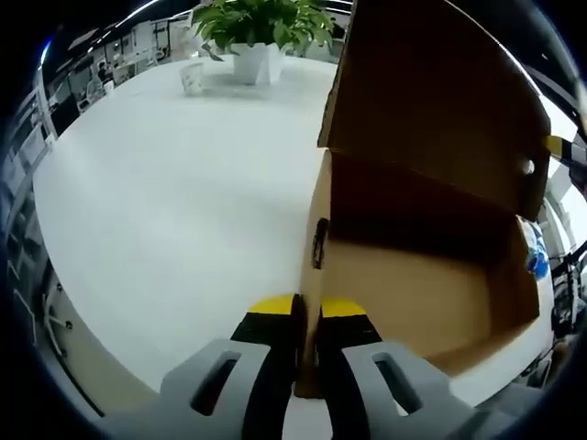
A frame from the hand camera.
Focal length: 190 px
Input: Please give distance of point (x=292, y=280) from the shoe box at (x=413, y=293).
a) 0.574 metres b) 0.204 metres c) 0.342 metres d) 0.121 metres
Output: d
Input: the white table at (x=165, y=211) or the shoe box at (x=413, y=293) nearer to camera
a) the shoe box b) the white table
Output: a
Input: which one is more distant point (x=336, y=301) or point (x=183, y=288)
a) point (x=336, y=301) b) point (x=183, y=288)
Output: b
